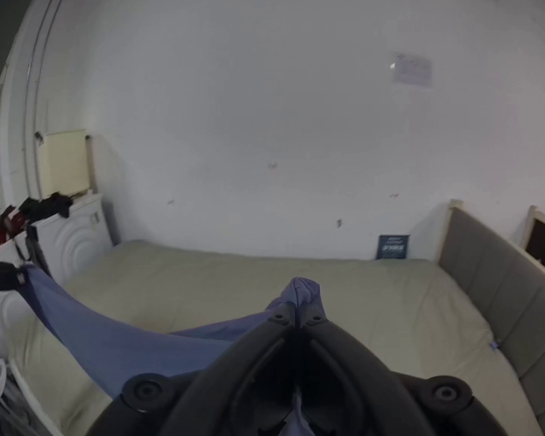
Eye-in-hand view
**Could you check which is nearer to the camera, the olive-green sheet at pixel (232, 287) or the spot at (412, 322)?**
the spot at (412, 322)

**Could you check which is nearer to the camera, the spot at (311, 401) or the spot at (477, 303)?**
the spot at (311, 401)

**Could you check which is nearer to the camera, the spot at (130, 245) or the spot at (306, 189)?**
the spot at (306, 189)

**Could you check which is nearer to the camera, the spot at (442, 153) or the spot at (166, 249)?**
the spot at (442, 153)

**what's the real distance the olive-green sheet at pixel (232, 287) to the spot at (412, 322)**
72.1 cm

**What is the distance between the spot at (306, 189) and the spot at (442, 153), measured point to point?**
73.1 cm

